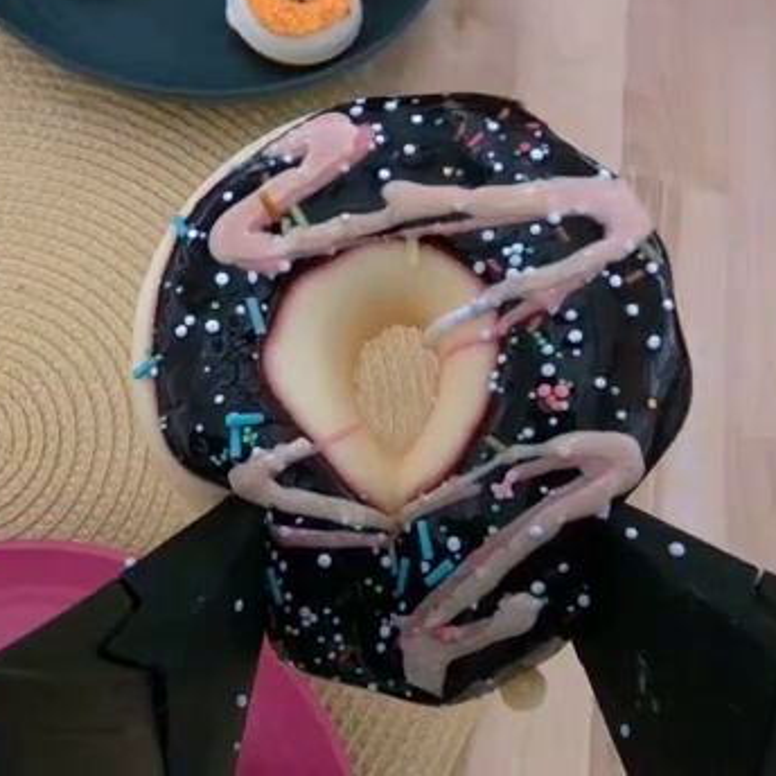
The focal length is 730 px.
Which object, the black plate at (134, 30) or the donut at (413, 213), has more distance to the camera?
the black plate
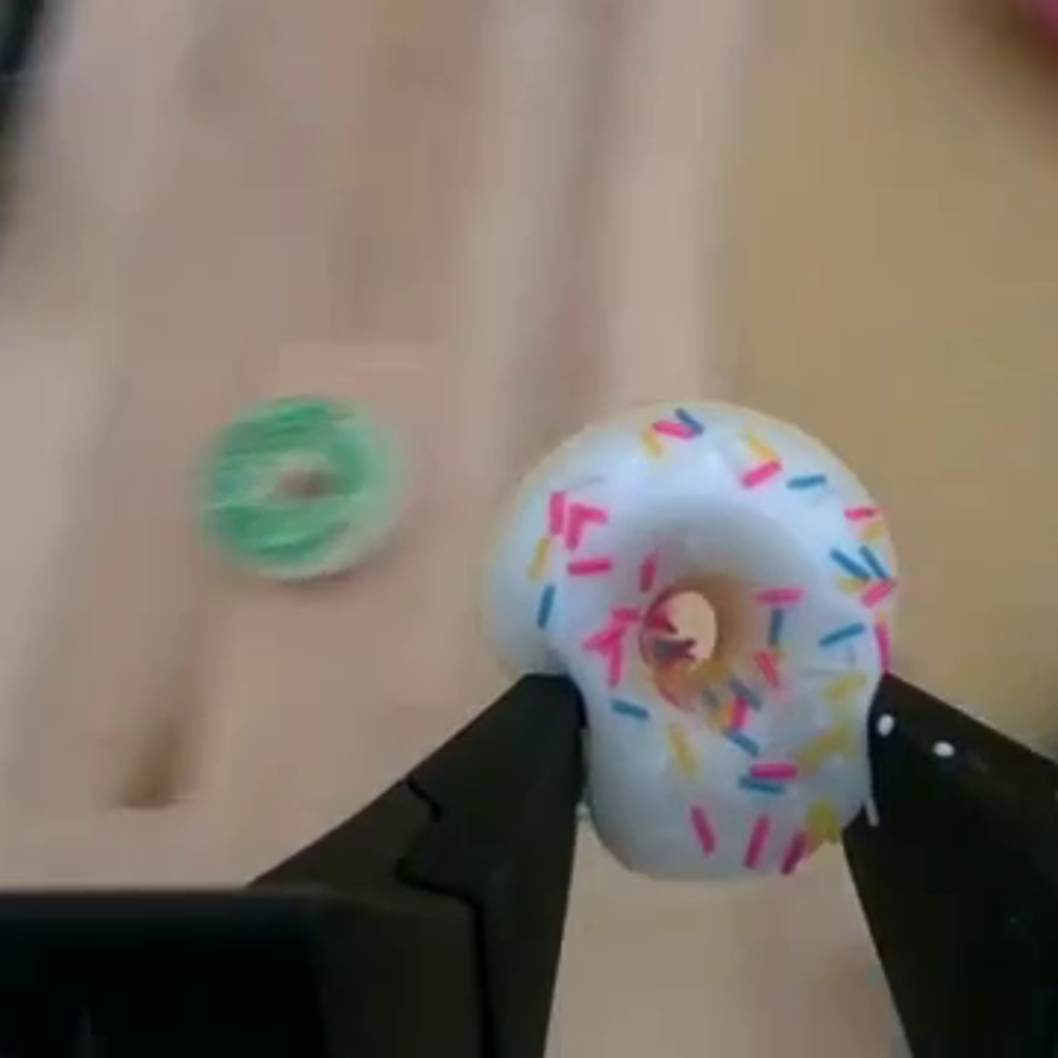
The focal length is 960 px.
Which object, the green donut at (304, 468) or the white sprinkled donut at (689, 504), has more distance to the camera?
the green donut
